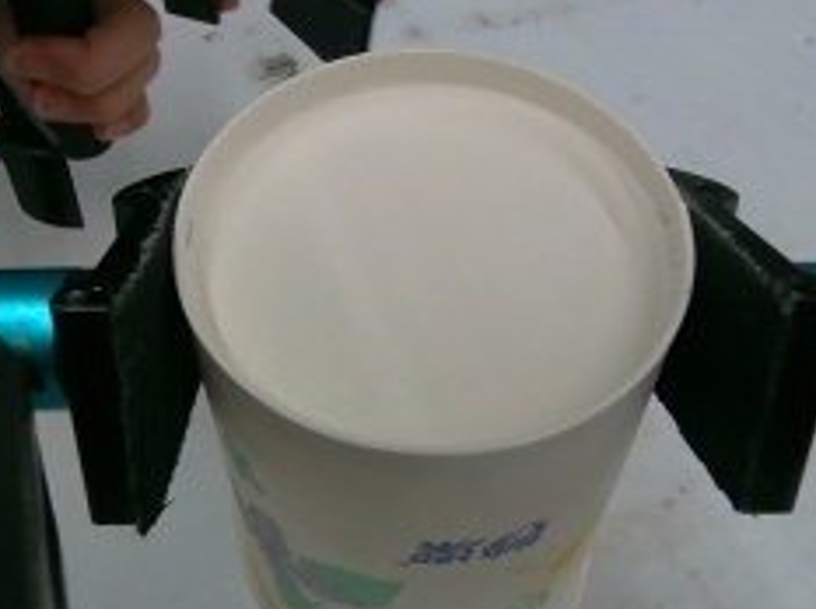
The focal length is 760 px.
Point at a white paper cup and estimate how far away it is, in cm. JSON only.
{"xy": [436, 239], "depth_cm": 8.9}
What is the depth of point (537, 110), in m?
0.099
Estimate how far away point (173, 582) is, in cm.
21.9
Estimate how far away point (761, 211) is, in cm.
29.9
